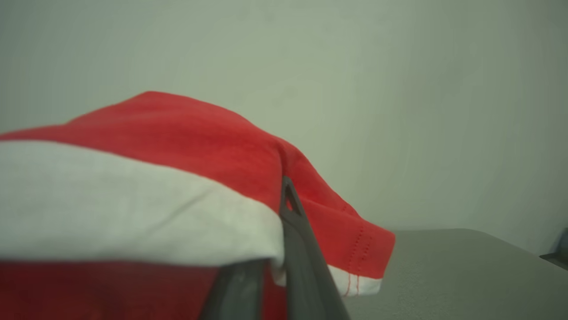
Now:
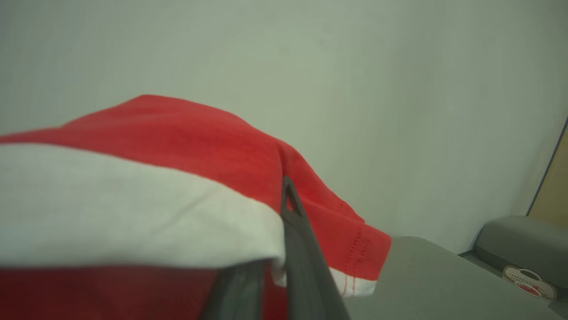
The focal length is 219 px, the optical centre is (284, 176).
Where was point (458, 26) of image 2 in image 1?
[482, 33]
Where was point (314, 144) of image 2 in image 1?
[352, 148]
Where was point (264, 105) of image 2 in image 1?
[311, 122]
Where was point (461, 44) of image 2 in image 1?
[488, 48]
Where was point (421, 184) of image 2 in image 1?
[461, 178]
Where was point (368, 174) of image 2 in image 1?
[404, 171]
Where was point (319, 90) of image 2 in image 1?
[354, 106]
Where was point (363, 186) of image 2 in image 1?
[400, 182]
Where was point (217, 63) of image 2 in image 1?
[278, 98]
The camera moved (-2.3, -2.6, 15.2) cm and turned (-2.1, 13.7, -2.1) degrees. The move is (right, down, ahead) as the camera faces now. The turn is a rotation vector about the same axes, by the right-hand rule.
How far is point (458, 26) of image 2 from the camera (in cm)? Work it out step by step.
In image 1: (482, 33)
Lens distortion: too large to triangulate
Depth ≈ 52.3 cm
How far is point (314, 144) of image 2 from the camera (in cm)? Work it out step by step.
In image 1: (352, 148)
Lens distortion: small
Corrected for the turn = (352, 148) rotated by (2.1, -13.7, 2.1) degrees = (299, 143)
Shift in x = 299 - 314 = -15 px
Pixels from centre = 299 - 284 = 15 px
Depth = (focal length * move right - pixels from centre * move ahead) / shift = (219 * (-2.3) - 15 * 15.2) / (-15) = (-503.7 - 228) / (-15) = -731.7 / (-15) = 48.8 cm
